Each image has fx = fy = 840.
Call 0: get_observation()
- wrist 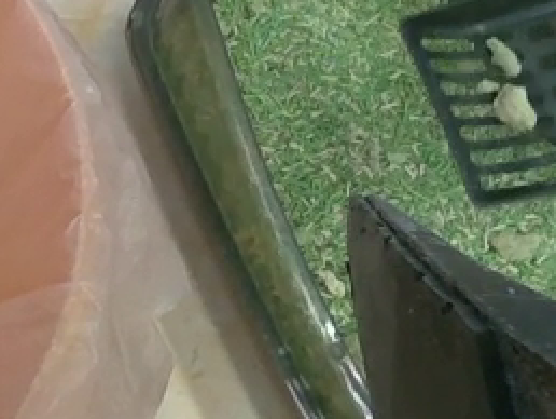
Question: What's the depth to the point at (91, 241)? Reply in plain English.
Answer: Maybe 21.8 cm.

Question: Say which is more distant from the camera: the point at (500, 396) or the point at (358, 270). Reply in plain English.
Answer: I'd go with the point at (358, 270).

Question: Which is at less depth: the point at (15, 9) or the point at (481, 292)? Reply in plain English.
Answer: The point at (481, 292) is nearer the lens.

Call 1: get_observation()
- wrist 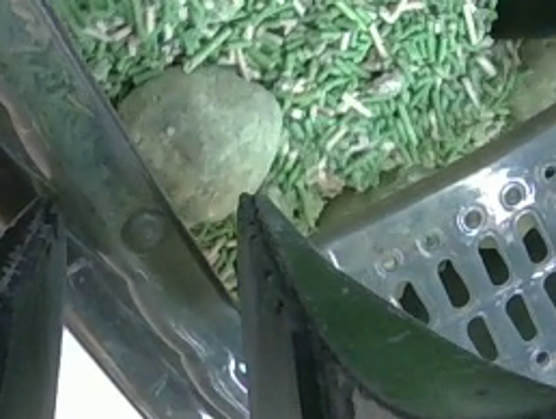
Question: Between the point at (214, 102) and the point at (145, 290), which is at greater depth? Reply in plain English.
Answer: The point at (214, 102) is the farther one.

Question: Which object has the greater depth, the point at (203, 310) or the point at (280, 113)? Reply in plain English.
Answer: The point at (280, 113) is more distant.

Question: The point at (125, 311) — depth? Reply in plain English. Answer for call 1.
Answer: That's 14.8 cm.

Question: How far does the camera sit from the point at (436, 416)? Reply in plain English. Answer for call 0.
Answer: About 11.0 cm.

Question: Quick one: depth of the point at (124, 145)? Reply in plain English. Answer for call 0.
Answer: Close to 25.1 cm.

